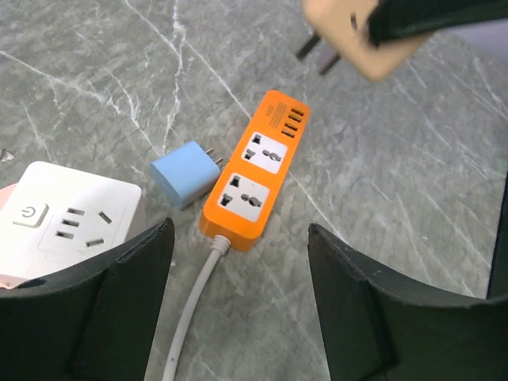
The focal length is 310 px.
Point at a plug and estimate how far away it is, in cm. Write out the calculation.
Location: (186, 174)
Endpoints: (162, 189), (209, 156)
Apparent size = √((209 − 162)² + (189 − 156)²) = 57 px
Actual size ≈ 4.7 cm
Depth = focal length × actual size / apparent size = 310 × 4.7 / 57 = 25.6 cm
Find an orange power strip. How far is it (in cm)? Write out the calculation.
Location: (239, 205)
Endpoints: (231, 157), (281, 182)
Apparent size = √((281 − 231)² + (182 − 157)²) = 56 px
Actual size ≈ 4.7 cm
Depth = focal length × actual size / apparent size = 310 × 4.7 / 56 = 26.0 cm
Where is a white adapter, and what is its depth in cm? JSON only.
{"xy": [64, 214], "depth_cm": 15.1}
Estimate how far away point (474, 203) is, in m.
0.351
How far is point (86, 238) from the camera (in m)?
0.149
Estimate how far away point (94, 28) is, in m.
0.334
